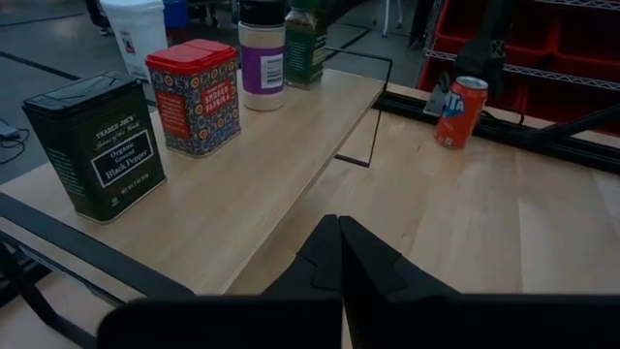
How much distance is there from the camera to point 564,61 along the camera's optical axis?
1.74 m

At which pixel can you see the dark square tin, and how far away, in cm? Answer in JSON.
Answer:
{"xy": [95, 145], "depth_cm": 18.2}

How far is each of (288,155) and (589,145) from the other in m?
0.68

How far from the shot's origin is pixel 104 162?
0.625 feet

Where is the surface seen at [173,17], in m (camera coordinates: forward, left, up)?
(2.908, 1.296, 1.496)

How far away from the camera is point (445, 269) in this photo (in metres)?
0.39

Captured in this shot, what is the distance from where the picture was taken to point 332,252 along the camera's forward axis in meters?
0.08

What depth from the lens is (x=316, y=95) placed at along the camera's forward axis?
401mm

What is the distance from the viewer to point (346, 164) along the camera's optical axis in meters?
0.55

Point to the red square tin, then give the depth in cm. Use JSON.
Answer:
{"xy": [195, 95], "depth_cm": 24.1}

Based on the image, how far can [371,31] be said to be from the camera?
467.5cm

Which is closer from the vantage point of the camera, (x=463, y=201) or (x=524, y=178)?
(x=463, y=201)

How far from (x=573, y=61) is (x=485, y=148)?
1645 mm

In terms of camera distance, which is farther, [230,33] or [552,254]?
[230,33]

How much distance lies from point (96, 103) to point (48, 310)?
0.808 feet

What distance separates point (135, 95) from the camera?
7.84 inches

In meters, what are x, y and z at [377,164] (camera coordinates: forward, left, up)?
(0.558, -0.115, 0.024)

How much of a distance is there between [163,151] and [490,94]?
60.0cm

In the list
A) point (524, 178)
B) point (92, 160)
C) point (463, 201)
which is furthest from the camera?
point (524, 178)
